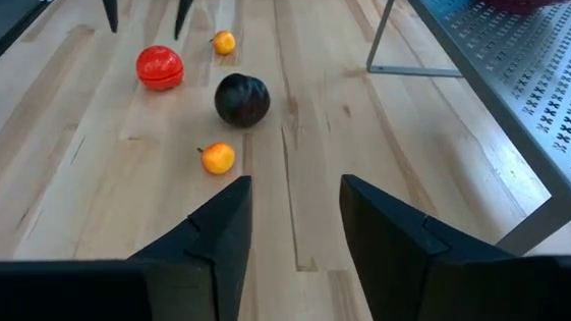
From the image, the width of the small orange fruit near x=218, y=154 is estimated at 1.2in.
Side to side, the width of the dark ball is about 2.3in.
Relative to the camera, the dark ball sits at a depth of 13.4in.
